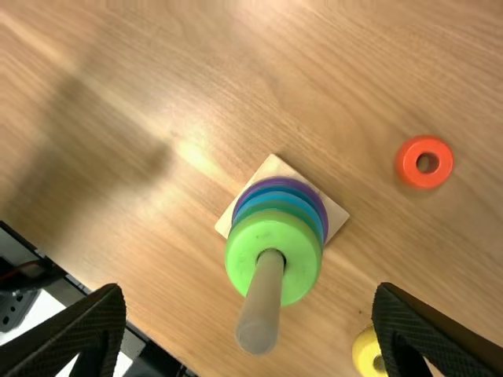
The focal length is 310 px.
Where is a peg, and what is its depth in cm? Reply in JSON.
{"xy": [270, 294], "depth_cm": 12.0}
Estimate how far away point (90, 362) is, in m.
0.081
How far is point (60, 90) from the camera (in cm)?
29.4
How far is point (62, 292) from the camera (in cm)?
34.2
